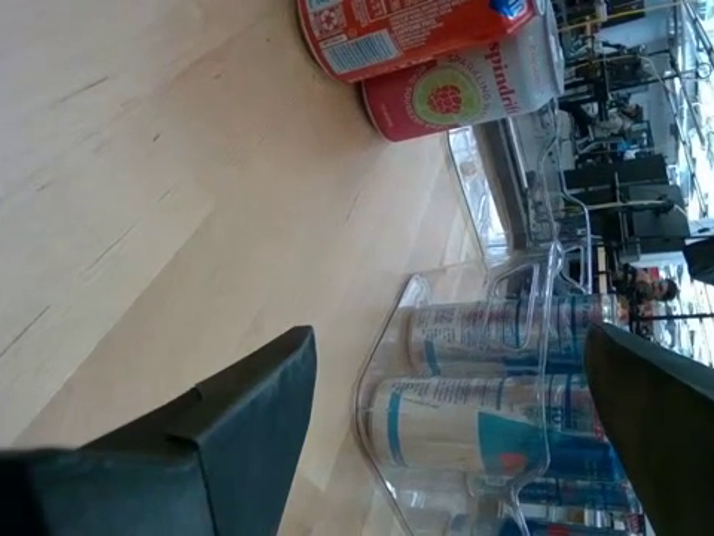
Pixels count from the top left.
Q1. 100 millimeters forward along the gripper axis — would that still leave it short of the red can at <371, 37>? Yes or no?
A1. yes

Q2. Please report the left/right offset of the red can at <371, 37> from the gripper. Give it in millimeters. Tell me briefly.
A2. Roughly 26 millimeters left for the red can at <371, 37>.

